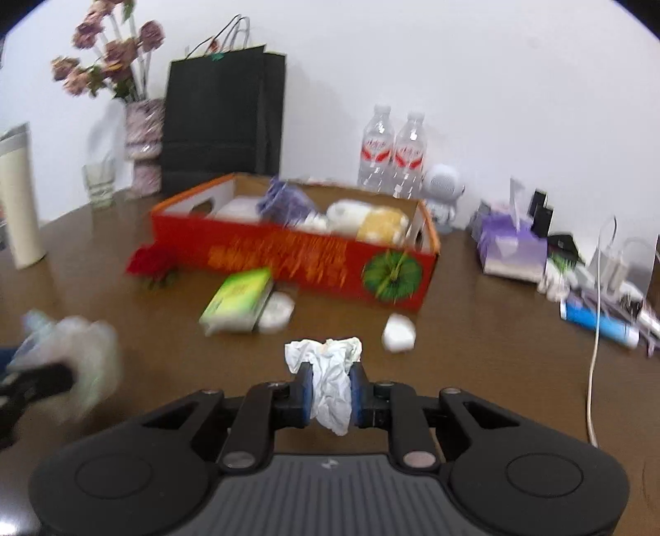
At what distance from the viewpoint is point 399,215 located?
1.357ft

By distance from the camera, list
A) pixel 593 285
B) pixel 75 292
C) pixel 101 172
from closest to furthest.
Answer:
pixel 75 292
pixel 593 285
pixel 101 172

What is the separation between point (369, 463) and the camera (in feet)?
0.183

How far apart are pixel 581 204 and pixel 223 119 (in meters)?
0.786

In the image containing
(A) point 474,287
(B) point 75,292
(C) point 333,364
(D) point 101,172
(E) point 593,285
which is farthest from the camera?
(D) point 101,172

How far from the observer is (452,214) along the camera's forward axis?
0.560m

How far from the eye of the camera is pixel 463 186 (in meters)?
0.519

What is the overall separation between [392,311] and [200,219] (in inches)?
8.79

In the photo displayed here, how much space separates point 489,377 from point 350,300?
15.8 cm

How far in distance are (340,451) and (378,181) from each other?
1.679ft

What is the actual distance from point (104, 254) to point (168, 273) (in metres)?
0.157

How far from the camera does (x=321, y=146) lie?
594mm

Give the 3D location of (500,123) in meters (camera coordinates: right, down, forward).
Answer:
(0.342, -0.350, 0.478)

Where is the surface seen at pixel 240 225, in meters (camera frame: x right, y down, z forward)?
(-0.091, -0.072, 0.293)

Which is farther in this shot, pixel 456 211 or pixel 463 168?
pixel 456 211

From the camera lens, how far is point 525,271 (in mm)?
390

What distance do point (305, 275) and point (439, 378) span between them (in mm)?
164

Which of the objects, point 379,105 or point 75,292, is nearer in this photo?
point 75,292

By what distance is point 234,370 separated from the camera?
22.2cm

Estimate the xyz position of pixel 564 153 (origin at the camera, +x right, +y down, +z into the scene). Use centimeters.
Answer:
(50.4, -30.8, 46.2)

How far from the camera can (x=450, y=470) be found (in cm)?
5.2

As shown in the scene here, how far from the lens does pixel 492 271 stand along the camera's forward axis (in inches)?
16.37

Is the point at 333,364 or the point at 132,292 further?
the point at 132,292
